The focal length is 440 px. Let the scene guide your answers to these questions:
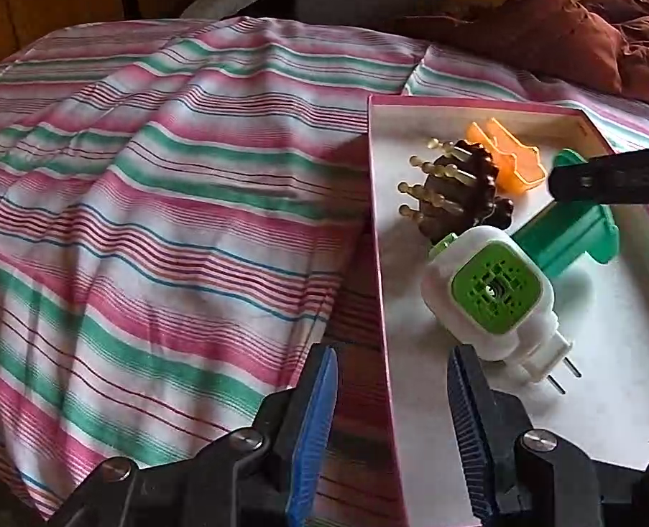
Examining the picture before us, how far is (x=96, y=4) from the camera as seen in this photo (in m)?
0.885

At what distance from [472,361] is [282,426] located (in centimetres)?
4.8

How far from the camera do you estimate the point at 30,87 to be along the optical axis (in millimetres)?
476

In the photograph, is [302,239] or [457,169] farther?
[302,239]

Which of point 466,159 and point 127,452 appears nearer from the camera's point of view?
point 127,452

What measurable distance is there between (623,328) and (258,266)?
21.7cm

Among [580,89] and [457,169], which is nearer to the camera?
[457,169]

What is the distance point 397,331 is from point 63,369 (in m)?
0.186

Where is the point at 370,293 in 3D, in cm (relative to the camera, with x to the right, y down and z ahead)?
(2.5, 1.6, 23.8)

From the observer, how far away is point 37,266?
10.48 inches

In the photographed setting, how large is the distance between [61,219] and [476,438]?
12.64 inches

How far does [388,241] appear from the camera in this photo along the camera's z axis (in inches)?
10.28

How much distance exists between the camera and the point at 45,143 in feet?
1.215

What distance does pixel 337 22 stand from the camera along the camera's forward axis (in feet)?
3.135

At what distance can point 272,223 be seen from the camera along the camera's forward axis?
283 mm

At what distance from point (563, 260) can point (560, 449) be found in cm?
15.0

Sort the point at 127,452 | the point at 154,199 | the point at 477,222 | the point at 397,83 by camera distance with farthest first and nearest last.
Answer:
the point at 397,83 > the point at 154,199 > the point at 477,222 > the point at 127,452

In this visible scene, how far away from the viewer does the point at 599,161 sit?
124 mm

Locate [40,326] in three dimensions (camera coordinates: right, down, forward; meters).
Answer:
(-0.177, 0.040, 0.231)

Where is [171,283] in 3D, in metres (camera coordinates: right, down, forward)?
(-0.092, 0.013, 0.255)

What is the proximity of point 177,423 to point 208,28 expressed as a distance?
19.59 inches

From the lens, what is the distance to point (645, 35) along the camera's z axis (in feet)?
1.381

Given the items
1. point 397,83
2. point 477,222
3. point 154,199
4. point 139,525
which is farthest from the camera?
point 397,83
